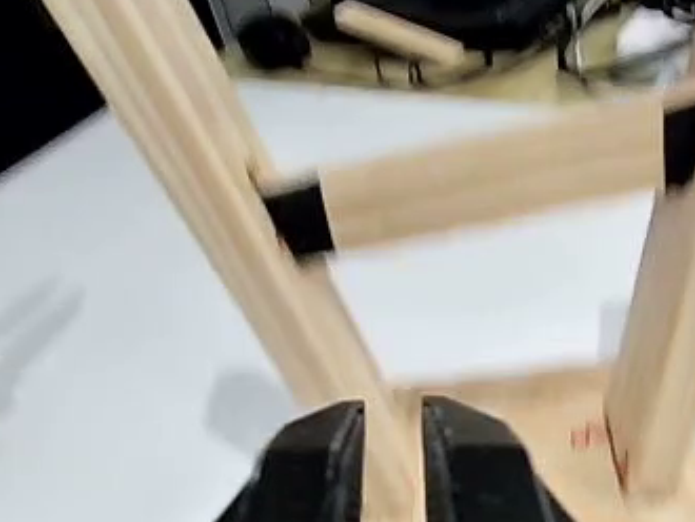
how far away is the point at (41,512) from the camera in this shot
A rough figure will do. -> 0.29 metres
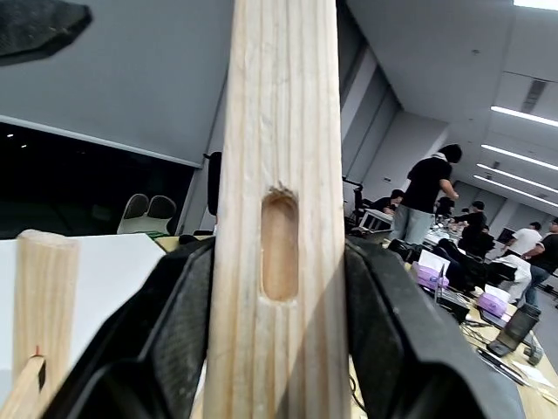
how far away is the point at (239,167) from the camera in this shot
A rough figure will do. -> 0.09 metres
